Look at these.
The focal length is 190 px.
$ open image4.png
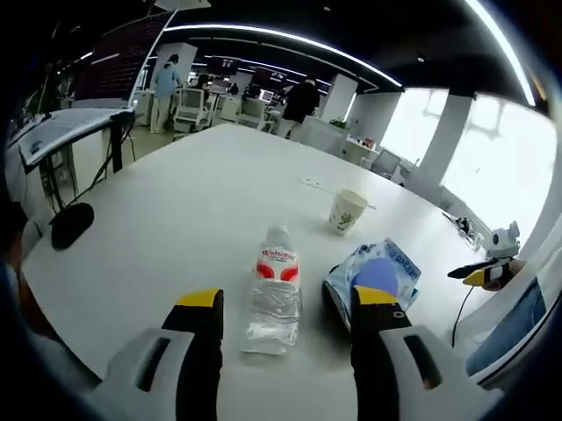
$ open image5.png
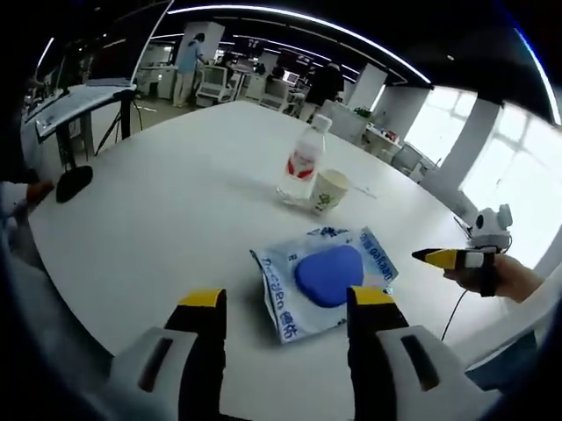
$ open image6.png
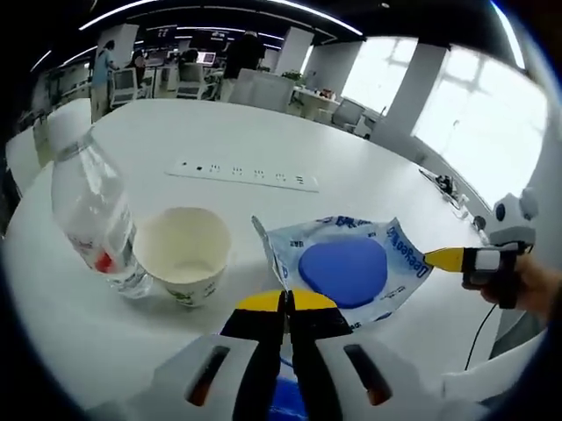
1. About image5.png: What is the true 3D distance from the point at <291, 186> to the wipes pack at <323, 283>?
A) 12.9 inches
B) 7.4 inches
B
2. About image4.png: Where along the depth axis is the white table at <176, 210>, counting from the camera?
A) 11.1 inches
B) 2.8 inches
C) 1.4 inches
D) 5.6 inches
A
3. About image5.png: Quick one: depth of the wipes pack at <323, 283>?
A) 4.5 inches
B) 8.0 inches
B
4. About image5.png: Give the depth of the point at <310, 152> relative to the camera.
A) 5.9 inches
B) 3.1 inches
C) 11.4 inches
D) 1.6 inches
C
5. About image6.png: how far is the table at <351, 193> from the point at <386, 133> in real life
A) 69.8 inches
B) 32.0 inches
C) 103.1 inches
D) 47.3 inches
D
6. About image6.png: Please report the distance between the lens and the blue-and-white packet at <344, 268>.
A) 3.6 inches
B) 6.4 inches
B
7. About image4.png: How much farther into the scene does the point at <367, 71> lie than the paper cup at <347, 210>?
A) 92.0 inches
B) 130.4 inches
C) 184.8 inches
B
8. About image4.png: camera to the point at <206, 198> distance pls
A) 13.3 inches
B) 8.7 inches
A
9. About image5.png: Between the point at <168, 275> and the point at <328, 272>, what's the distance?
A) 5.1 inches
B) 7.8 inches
B
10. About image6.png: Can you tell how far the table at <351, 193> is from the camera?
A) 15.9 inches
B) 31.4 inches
A
